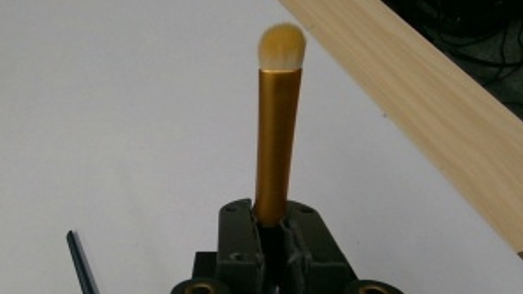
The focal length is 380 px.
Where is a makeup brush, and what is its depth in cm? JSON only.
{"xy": [282, 39], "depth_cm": 7.8}
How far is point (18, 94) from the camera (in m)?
0.333
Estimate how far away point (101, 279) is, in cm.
24.6
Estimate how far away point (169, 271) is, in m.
0.243
